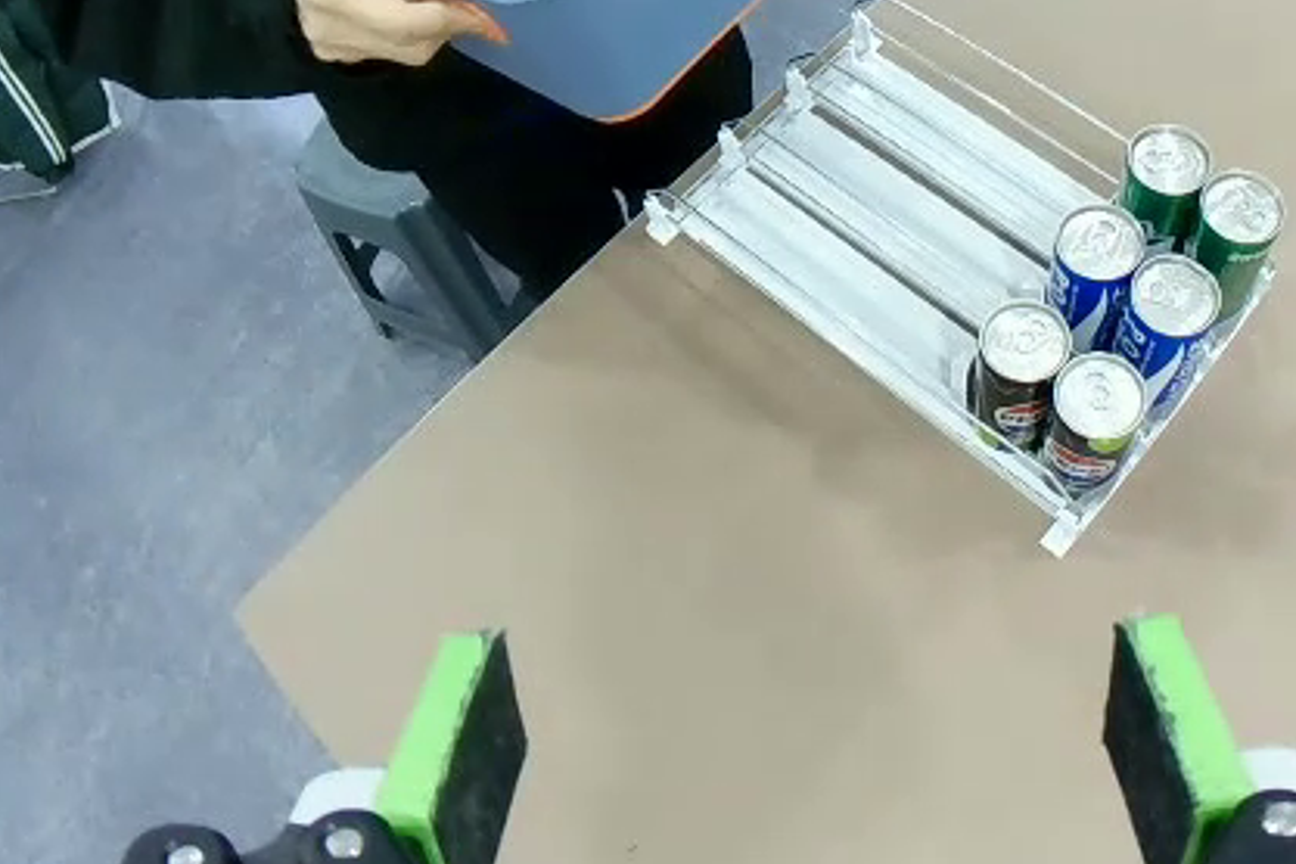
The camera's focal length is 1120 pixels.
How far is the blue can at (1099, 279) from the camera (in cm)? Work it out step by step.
Physical size: about 4.5 cm
Edge pixels: (1055, 263), (1128, 290)
Size in the image = sqrt((1128 - 1055)^2 + (290 - 263)^2) = 78 px
Distance = focal length * physical size / size in the image = 1120 * 4.5 / 78 = 64.6 cm
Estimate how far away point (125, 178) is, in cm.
205.8
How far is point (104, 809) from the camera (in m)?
1.434
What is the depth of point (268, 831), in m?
1.424
